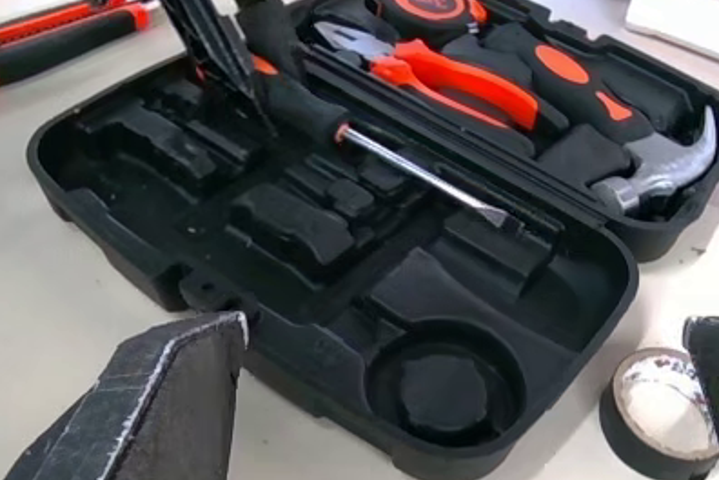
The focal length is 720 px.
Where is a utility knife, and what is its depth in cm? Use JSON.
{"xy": [20, 48], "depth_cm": 36.0}
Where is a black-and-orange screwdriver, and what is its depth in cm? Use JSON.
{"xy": [307, 106], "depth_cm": 32.2}
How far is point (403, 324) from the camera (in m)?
0.268
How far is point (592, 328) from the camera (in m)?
0.278
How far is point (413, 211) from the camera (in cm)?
30.9
